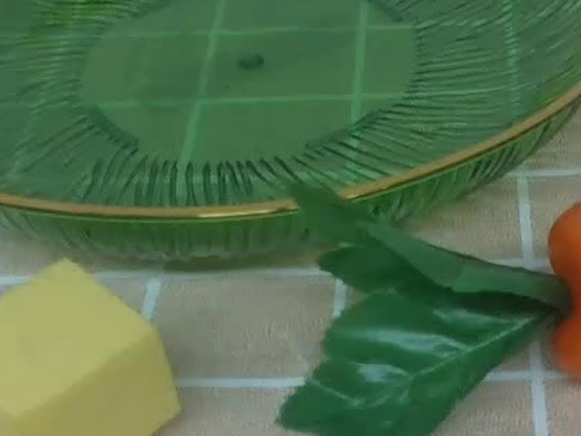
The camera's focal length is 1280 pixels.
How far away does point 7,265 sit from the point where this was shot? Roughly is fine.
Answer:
Approximately 34 centimetres.
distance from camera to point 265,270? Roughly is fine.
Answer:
Approximately 32 centimetres.
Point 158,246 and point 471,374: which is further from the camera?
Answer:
Point 158,246.
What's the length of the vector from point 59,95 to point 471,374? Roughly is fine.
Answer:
Approximately 18 centimetres.
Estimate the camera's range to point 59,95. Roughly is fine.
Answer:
Approximately 40 centimetres.
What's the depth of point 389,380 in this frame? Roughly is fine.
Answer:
Approximately 27 centimetres.
